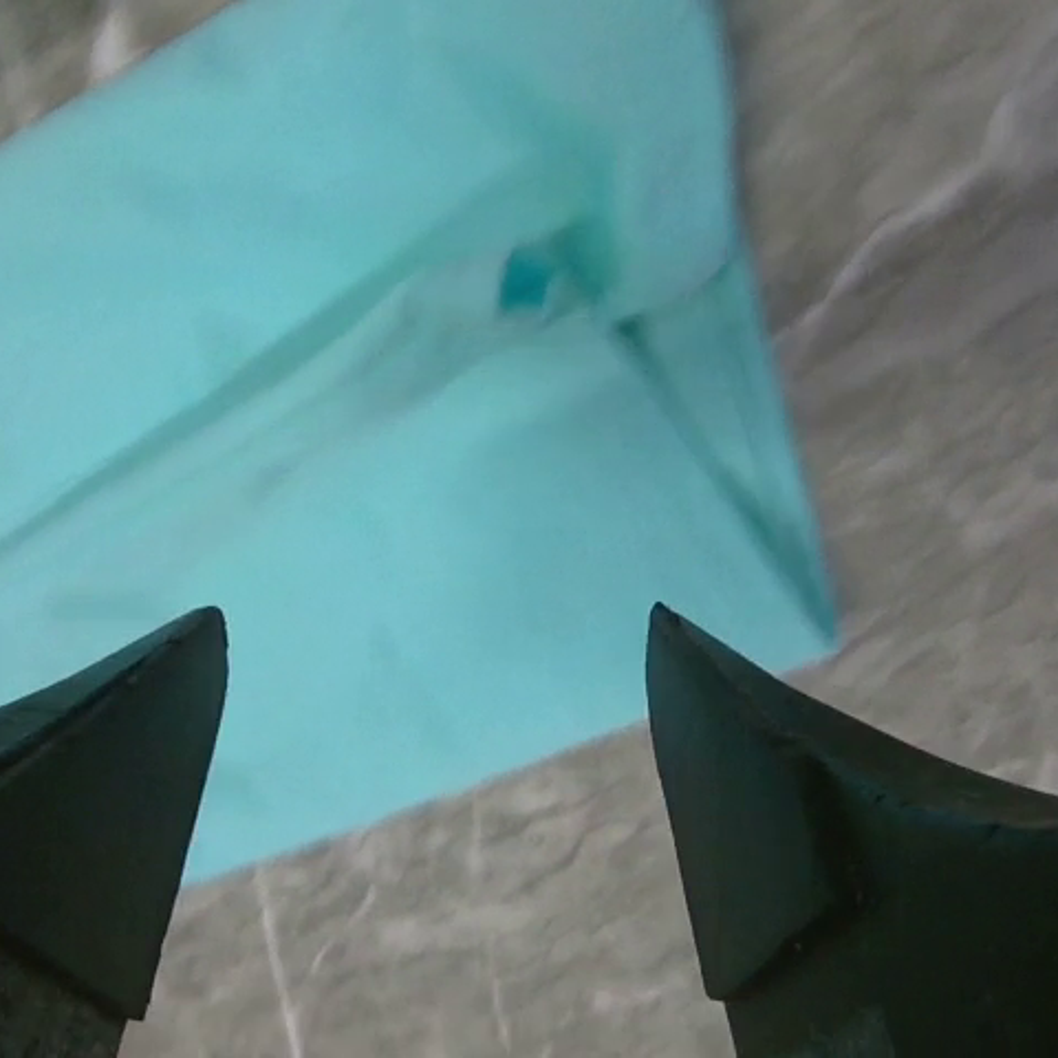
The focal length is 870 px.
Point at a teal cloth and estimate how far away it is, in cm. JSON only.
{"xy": [344, 331], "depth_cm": 21.9}
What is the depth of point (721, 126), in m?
0.190
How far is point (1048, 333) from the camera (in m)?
0.193
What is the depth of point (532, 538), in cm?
22.9
